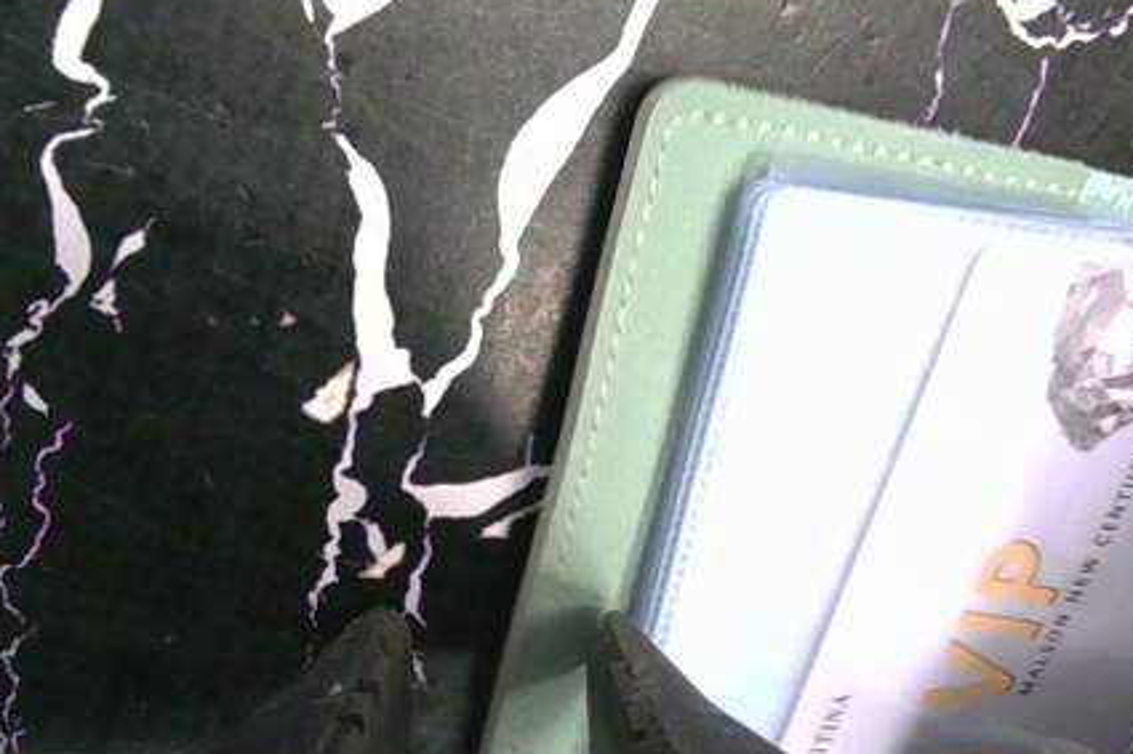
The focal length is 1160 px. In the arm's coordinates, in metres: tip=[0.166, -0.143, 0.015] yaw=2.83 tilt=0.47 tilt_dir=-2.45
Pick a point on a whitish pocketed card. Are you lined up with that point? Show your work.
Whitish pocketed card: at (1126, 395)
Going straight down, the gripper lands at: (487, 615)
Offset right in the image ~ 0.080 m
Offset up in the image ~ 0.029 m
Image right, in the arm's axes = (cos(yaw), sin(yaw)) = (cos(2.83), sin(2.83)) = (-0.952, 0.307)
Image up, in the arm's axes = (-sin(yaw), cos(yaw)) = (-0.307, -0.952)
Move = offset right * image right + offset up * image up = 0.080 * (-0.952, 0.307) + 0.029 * (-0.307, -0.952) = (-0.085, -0.003) m
New position = tip + move = (0.166, -0.143) + (-0.085, -0.003) = (0.081, -0.146) m
Length of the move = sqrt((-0.085)**2 + (-0.003)**2) = 0.085 m
Lined up (within 0.02 m)? 0.085 >= 0.02, so no
